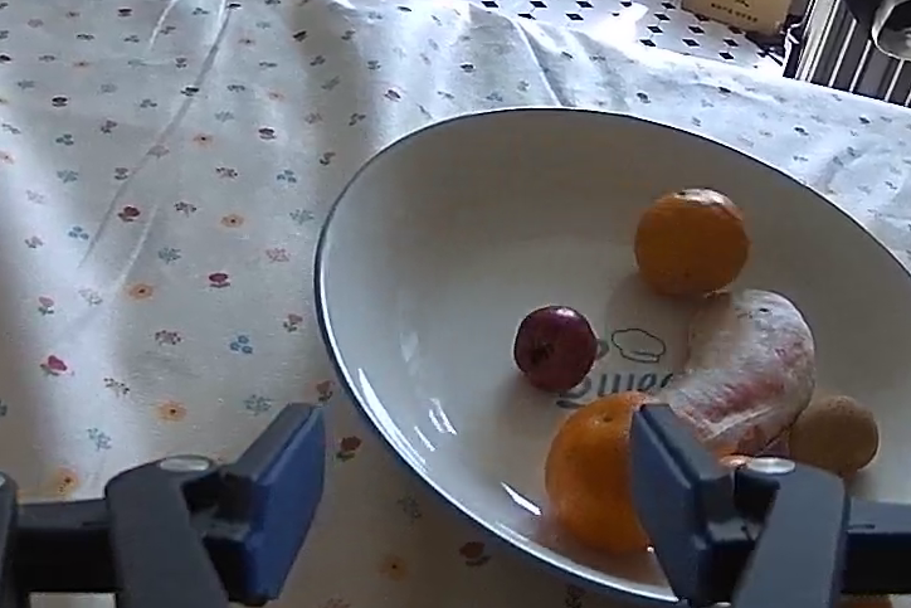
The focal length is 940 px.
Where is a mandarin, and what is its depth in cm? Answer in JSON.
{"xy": [690, 241], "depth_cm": 31.3}
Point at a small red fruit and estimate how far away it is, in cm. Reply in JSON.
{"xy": [555, 348], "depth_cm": 27.3}
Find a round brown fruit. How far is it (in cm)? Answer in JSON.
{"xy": [834, 436], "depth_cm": 25.7}
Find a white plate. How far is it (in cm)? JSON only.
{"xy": [467, 218], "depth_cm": 31.5}
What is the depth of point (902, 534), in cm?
8.8
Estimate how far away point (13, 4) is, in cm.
41.4
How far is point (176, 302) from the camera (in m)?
0.283
